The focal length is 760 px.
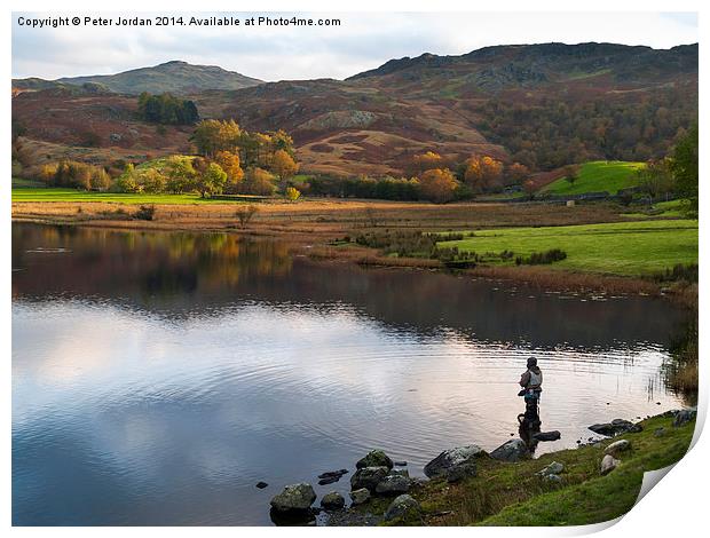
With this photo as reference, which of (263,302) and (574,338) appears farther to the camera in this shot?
(263,302)

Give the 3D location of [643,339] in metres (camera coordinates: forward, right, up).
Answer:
(32.62, 12.29, -3.00)

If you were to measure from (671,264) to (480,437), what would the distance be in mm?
29147

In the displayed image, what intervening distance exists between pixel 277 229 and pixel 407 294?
33789 millimetres

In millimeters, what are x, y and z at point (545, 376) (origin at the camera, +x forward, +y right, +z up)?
(27125, 6764, -3798)

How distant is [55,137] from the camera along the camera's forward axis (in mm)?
65688

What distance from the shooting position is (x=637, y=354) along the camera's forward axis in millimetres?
30250

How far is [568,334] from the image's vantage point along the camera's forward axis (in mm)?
33438

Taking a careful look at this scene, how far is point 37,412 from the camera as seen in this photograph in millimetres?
23203

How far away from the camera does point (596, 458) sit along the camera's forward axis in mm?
17469

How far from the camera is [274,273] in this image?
171 ft

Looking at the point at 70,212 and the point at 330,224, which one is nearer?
the point at 70,212

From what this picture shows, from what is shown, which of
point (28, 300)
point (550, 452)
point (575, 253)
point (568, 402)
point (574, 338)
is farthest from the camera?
point (575, 253)

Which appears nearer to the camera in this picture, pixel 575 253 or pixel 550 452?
pixel 550 452

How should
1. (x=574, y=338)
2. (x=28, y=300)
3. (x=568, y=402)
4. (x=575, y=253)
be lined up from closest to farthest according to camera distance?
(x=568, y=402) < (x=574, y=338) < (x=28, y=300) < (x=575, y=253)

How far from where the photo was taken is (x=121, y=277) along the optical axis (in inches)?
1891

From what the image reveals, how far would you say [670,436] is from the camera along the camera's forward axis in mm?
18078

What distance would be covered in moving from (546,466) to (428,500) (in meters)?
2.95

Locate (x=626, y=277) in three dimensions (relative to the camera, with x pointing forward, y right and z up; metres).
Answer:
(45.38, 16.14, -0.51)

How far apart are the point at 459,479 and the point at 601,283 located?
30.1 m

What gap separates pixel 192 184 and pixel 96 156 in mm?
13164

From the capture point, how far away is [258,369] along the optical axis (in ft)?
93.1

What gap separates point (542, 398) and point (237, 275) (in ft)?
100
